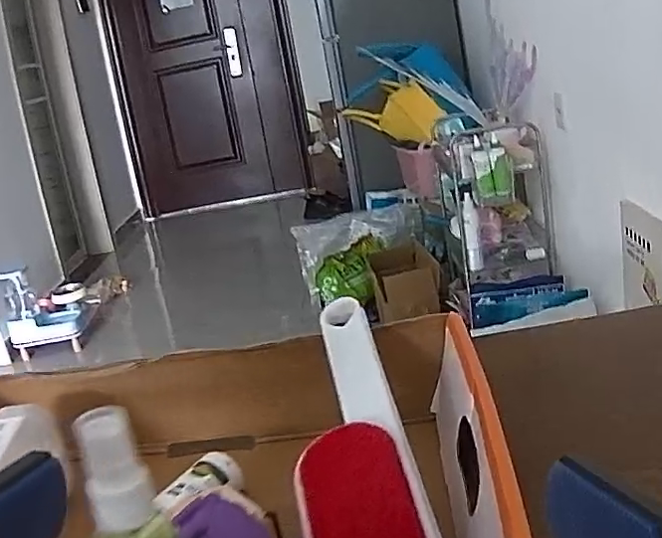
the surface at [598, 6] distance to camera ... 4.3 feet
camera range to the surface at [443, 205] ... 7.4 feet
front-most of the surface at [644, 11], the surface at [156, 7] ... the surface at [644, 11]
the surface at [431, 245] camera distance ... 8.0 feet
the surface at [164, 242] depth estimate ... 13.7 feet
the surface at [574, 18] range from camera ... 4.8 feet
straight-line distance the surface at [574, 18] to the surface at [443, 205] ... 2.9 feet
